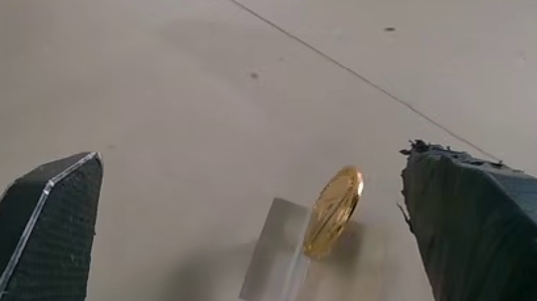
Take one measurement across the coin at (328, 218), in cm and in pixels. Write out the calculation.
True size ≈ 2.6 cm
Edges: (309, 257), (354, 168)
Apparent size = √((354 − 309)² + (257 − 168)²) = 100 px
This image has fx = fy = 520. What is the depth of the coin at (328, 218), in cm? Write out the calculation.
Distance from the camera = focal length × true size / apparent size = 520 × 2.6 / 100 = 13.5 cm
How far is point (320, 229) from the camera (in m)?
0.131
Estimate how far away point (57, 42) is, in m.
0.199
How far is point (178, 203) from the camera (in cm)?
14.7
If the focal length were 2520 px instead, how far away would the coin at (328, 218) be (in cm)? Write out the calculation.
Distance from the camera = focal length × true size / apparent size = 2520 × 2.6 / 100 = 65.5 cm
